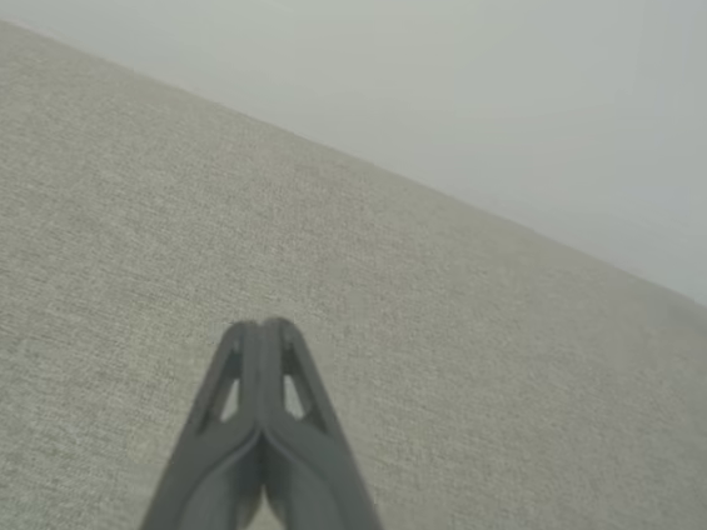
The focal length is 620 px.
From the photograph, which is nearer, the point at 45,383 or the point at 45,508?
the point at 45,508

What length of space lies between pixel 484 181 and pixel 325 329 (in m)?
0.479

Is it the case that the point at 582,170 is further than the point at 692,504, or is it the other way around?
the point at 582,170

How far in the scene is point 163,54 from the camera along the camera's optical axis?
0.640m

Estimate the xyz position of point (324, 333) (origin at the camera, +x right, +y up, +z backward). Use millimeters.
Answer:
(-13, -32, -284)

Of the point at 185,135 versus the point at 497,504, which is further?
the point at 185,135

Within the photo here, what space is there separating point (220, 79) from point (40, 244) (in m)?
0.446

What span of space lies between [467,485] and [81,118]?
29.0cm

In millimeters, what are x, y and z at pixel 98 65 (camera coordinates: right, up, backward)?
(-190, 149, -445)

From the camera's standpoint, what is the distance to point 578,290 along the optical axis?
0.447 metres

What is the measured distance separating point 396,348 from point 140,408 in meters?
0.130

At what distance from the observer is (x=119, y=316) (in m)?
0.239

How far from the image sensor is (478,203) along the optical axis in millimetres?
732

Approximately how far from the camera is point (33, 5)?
613 millimetres

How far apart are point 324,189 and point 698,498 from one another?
0.272 meters

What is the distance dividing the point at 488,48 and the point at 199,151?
37.6 centimetres

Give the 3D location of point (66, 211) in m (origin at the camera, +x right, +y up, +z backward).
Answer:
(-0.133, 0.025, -0.274)

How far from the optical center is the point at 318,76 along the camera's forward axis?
25.74 inches

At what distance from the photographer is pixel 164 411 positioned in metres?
0.214

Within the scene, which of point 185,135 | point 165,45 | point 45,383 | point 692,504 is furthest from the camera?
point 165,45

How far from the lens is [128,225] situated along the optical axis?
28.5 cm

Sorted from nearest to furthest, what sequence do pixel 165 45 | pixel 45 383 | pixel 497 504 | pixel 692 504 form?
pixel 45 383
pixel 497 504
pixel 692 504
pixel 165 45

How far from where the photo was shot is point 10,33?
42.7 centimetres
